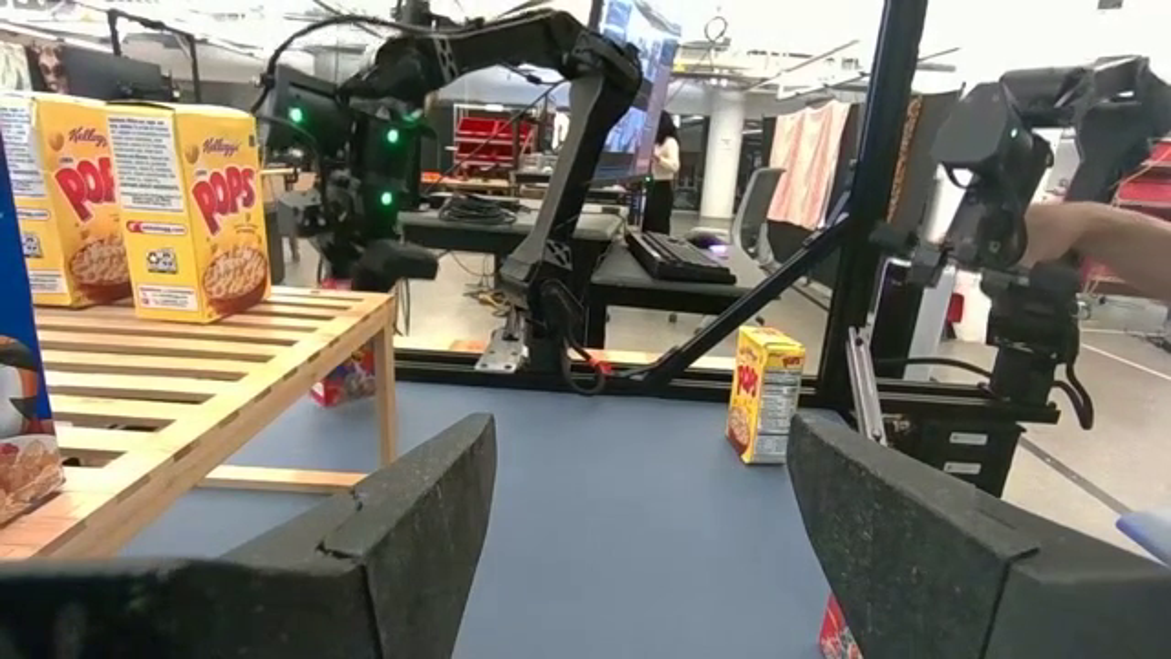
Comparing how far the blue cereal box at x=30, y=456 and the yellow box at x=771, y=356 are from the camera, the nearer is the blue cereal box.
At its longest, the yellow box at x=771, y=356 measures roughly 12.8cm.
